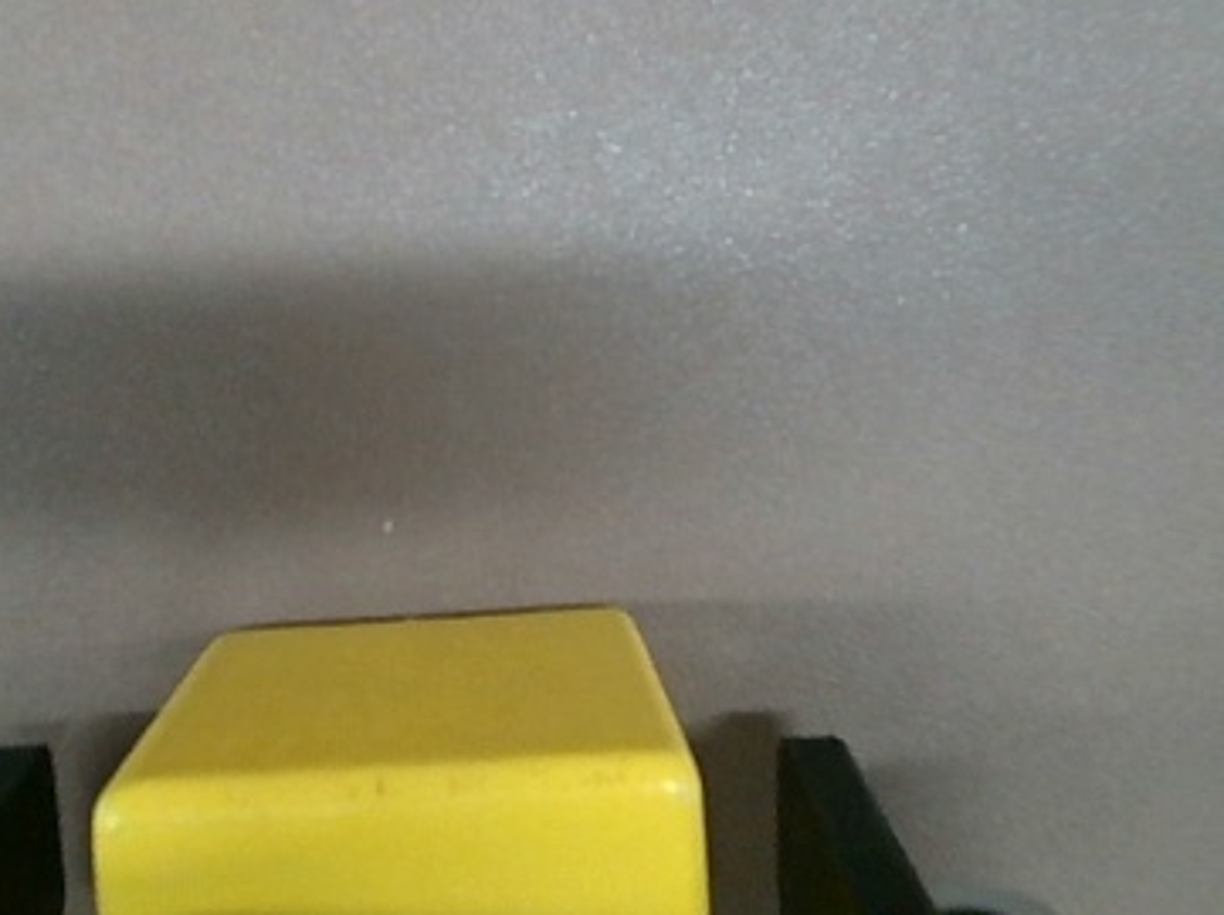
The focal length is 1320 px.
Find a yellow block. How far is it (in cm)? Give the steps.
Position in the image: (405, 882)
Edges: (96, 864), (703, 864)
Span in the image = 703 - 96 = 607 px
Real span ≈ 5.0 cm
Depth = focal length · real span / span in the image = 1320 · 5.0 / 607 = 10.9 cm
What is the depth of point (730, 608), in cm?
15.0
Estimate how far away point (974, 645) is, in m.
0.15
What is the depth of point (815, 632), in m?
0.15
